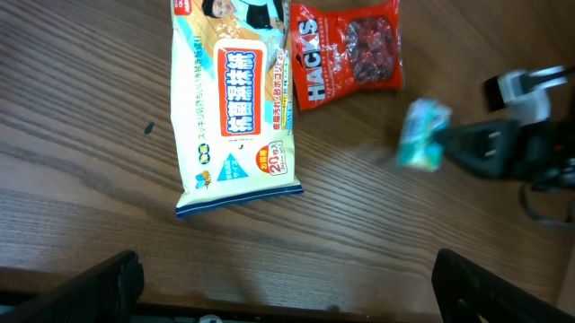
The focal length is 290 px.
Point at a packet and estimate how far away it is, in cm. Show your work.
Location: (232, 110)
Edges: (172, 108), (291, 102)
Span in pixels = sqrt((291 - 172)**2 + (108 - 102)**2) = 119 px
Physical span ~ 11.9 cm
Distance = focal length * physical span / span in pixels = 290 * 11.9 / 119 = 29.0 cm
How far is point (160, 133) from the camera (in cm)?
28.3
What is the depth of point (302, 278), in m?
0.374
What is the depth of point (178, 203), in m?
0.283
